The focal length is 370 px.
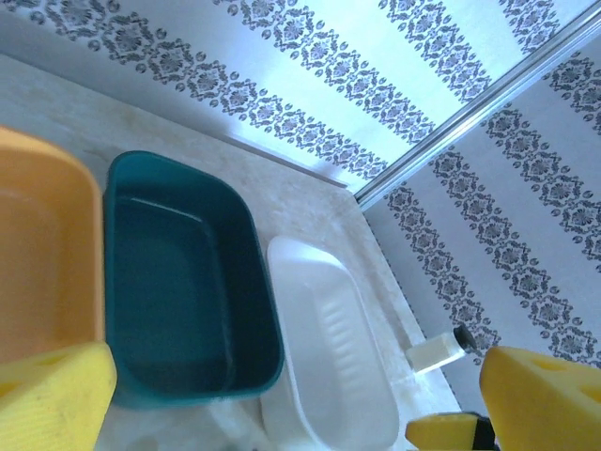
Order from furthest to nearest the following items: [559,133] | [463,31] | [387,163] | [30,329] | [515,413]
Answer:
[387,163] > [559,133] > [463,31] > [30,329] > [515,413]

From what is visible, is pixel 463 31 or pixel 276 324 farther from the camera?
pixel 463 31

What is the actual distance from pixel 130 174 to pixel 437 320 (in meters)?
0.678

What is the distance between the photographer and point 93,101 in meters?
0.455

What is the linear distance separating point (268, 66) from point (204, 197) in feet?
0.827

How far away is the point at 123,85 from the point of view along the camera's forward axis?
0.505 meters

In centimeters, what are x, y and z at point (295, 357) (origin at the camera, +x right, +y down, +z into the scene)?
(0.1, 15.5, 44.5)

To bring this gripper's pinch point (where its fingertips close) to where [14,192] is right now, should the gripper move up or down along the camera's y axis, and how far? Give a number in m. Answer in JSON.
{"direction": "up", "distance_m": 0.065}

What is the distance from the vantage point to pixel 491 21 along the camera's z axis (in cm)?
62.8

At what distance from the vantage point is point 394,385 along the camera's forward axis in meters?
0.559

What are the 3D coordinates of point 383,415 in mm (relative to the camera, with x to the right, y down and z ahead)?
(101, 211, 413)

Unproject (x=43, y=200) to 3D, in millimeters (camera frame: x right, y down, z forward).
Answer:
(-219, -25, 320)

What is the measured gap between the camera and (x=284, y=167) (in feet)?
2.344

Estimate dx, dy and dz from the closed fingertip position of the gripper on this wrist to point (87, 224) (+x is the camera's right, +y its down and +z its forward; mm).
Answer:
(-164, -38, 197)

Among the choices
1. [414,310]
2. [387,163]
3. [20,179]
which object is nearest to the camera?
[20,179]

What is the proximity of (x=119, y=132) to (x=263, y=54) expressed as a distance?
23.4 cm

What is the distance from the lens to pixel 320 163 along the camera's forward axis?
0.799 metres

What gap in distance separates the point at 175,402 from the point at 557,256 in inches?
27.34

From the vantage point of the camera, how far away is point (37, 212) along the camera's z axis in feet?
1.047

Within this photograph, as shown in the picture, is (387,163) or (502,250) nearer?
(502,250)

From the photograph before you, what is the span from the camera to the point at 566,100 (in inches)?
27.05

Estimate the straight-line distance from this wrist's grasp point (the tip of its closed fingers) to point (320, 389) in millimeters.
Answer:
385

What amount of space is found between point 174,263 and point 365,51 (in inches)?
17.82

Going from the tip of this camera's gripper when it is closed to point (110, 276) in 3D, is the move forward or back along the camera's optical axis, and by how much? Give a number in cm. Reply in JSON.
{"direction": "forward", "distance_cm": 17.6}

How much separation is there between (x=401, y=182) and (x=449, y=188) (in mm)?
119

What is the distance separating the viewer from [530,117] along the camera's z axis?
72.7cm

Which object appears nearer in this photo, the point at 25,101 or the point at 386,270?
the point at 25,101
